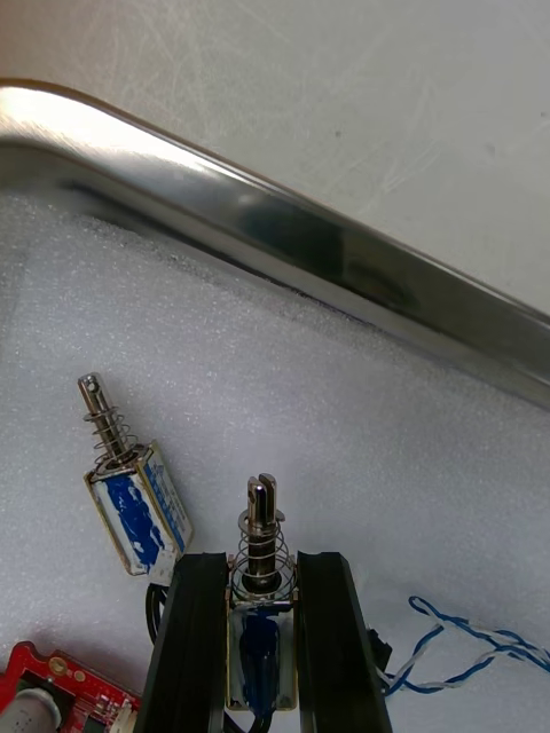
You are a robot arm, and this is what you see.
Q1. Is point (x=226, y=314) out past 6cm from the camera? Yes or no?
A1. yes

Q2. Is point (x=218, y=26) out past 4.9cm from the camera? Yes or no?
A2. yes

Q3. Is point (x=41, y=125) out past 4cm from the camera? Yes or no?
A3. yes

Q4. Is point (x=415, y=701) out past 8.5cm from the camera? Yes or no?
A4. yes

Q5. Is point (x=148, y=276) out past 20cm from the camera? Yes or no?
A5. no

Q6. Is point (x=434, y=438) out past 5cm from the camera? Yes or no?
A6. yes

